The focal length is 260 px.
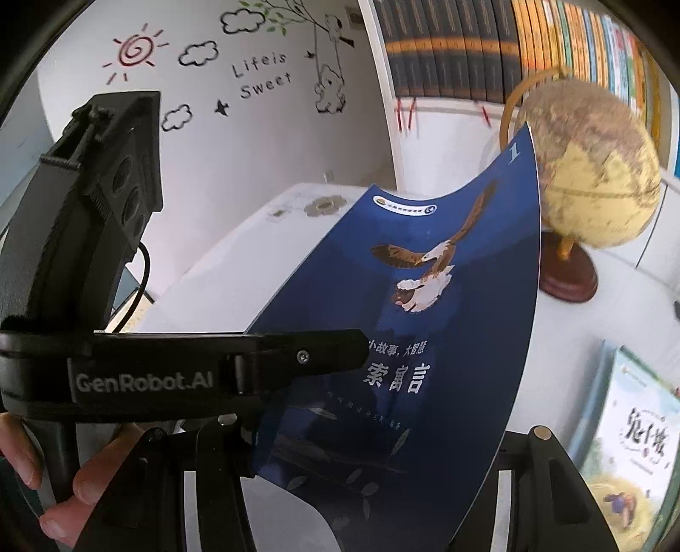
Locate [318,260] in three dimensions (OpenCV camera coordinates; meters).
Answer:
(-0.016, -0.026, 0.168)

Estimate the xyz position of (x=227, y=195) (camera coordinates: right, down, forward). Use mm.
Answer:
(-636, -582, 1258)

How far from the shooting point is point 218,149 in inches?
43.13

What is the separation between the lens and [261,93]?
111.7 centimetres

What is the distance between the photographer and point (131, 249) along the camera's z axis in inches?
3.14

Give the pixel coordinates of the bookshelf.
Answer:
[475,46]

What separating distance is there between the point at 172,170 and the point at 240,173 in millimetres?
412

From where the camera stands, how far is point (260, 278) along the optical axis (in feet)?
1.267

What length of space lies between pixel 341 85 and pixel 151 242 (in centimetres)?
173.3

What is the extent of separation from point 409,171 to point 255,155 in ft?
4.009

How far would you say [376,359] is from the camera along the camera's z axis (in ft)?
0.405

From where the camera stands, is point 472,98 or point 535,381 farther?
point 472,98

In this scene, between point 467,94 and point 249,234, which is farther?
point 249,234

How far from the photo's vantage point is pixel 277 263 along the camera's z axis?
1.321 feet

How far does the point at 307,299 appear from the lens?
0.155 m

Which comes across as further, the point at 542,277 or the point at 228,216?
the point at 228,216

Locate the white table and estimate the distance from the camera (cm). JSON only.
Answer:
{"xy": [221, 289], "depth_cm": 39.1}

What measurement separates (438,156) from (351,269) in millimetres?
347

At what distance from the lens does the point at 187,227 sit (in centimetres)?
113.4
